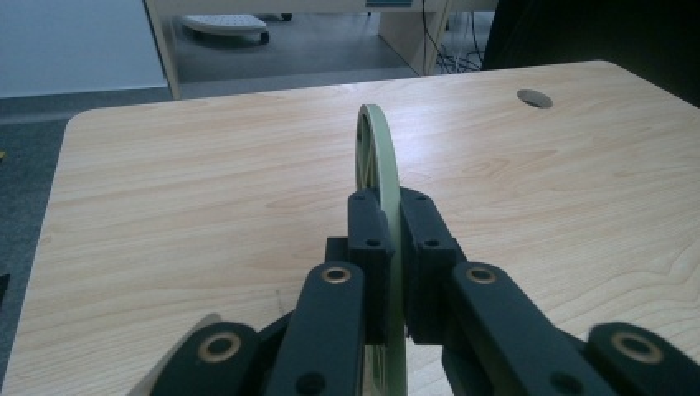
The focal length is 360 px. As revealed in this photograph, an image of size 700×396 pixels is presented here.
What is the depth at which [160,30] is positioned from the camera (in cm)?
123.7

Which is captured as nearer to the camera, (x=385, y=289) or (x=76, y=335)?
(x=385, y=289)

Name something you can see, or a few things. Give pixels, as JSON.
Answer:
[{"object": "plate", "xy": [380, 165]}]

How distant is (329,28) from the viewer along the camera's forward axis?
2067 mm

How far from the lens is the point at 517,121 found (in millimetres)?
440

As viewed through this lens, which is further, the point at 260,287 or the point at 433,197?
the point at 433,197

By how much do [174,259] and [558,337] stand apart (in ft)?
0.84

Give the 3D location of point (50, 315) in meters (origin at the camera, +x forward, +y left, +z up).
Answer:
(0.218, 0.184, -0.072)

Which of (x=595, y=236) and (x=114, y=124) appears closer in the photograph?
(x=595, y=236)

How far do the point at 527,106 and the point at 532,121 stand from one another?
37 mm

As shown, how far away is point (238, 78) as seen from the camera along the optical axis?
61.20 inches

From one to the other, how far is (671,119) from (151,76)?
4.913 feet

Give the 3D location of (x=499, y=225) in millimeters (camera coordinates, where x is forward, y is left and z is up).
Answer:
(312, -130, -24)

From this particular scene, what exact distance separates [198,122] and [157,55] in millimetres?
1152

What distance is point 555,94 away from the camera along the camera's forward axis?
50.3 cm

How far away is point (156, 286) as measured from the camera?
23.8cm

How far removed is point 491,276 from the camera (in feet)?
0.24

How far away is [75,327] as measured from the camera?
215mm
